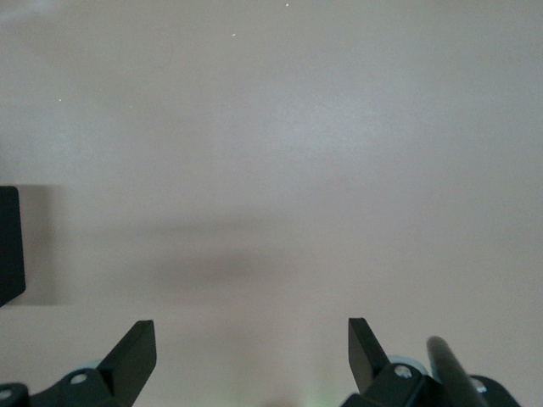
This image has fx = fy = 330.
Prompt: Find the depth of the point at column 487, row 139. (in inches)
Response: 25.0

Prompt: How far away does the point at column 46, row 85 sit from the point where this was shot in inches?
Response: 25.0

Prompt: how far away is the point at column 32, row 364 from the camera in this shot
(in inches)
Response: 27.9

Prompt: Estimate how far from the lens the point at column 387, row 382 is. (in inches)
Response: 3.9

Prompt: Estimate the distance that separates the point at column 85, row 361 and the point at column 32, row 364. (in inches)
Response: 4.5

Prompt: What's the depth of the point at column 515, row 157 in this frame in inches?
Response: 25.1

